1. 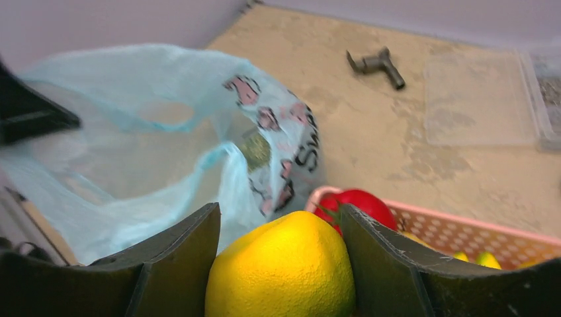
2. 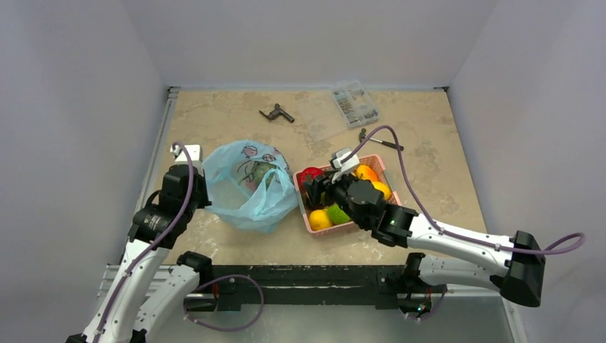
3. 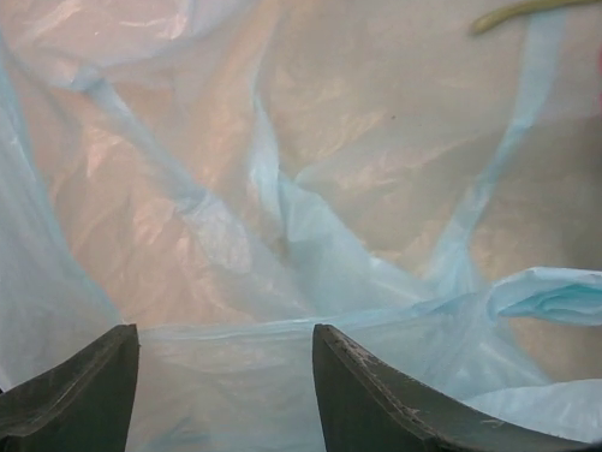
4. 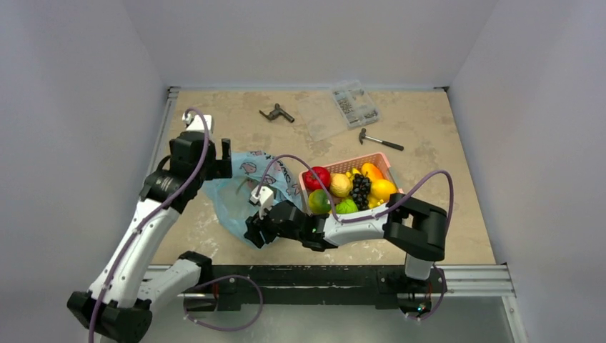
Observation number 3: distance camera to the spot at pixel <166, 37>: 11.0 inches.
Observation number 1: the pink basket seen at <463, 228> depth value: 11.4 inches.
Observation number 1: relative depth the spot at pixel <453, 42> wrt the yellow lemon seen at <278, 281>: 17.6 inches.
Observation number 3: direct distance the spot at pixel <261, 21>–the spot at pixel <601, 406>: 8.8 inches.
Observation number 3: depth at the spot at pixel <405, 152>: 9.1 inches.
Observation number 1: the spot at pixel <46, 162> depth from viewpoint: 11.1 inches.
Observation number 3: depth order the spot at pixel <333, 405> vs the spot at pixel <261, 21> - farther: The spot at pixel <261, 21>.
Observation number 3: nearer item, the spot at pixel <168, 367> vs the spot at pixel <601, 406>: The spot at pixel <601, 406>.
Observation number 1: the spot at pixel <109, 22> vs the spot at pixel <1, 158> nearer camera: The spot at pixel <1, 158>.
